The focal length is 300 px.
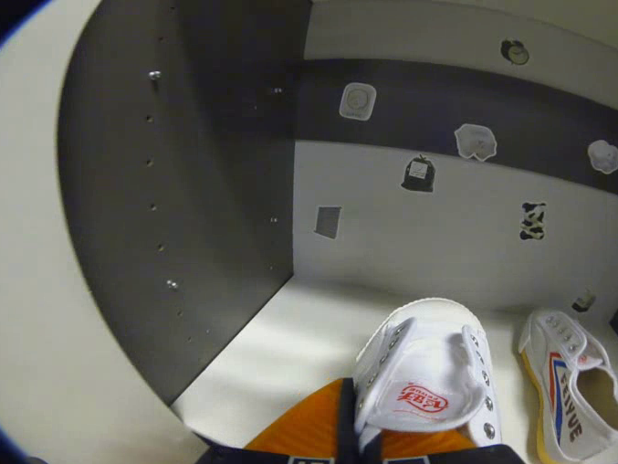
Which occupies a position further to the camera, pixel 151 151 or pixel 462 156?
pixel 462 156

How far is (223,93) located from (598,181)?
39.0cm

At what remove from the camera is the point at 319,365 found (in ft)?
0.832

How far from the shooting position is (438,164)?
27.9 centimetres

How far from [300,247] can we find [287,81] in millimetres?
237

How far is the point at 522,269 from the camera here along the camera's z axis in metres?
0.279

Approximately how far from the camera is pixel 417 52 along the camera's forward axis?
0.778 ft

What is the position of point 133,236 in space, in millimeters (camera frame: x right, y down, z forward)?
(-110, 1, 159)

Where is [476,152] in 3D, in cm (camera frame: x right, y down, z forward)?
(17.0, -9.8, 25.6)

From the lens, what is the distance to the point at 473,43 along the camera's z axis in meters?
0.207

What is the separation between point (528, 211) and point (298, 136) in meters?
0.283

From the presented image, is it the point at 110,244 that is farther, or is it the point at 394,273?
the point at 394,273

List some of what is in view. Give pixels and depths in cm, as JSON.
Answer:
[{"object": "shelf", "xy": [286, 351], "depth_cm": 27.4}, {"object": "white shoe", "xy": [427, 374], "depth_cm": 11.0}]

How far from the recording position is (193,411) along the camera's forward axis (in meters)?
0.189

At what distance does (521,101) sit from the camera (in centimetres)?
21.2

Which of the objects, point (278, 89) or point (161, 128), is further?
point (278, 89)

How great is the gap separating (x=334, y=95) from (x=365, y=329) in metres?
0.300

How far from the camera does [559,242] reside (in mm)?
247
